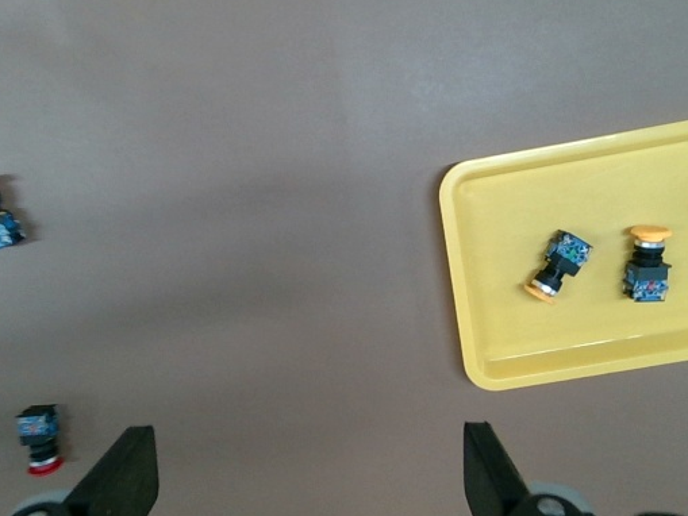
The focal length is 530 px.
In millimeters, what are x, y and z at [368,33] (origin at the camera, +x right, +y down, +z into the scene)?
(26, -236, 541)

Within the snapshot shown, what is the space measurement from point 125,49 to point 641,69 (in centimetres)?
54.9

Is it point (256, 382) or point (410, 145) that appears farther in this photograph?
point (256, 382)

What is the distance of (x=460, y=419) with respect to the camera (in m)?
0.64

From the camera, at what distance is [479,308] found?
607 mm

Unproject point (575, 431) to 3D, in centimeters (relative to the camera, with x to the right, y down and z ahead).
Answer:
(28.2, 21.2, 63.9)

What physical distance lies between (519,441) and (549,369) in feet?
0.36

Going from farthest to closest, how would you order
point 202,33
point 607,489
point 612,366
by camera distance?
point 607,489 → point 612,366 → point 202,33

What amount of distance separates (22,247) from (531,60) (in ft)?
1.99

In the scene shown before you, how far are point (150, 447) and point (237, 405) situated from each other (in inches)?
20.33

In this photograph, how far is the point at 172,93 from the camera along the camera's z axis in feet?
1.83

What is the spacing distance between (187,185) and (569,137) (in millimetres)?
423

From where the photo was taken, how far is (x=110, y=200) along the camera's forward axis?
0.59m

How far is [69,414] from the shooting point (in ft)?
2.12

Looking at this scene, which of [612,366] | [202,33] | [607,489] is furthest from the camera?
[607,489]

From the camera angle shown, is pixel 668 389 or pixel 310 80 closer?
pixel 310 80

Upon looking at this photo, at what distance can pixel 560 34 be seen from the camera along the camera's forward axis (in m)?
0.54

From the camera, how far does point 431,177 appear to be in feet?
1.88

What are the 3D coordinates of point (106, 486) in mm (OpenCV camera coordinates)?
(-54, 52, 119)

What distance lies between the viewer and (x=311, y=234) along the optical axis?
59.1 cm

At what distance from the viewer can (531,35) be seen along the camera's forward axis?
538 mm

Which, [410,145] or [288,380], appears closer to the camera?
[410,145]

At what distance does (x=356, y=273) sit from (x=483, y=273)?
0.476 ft
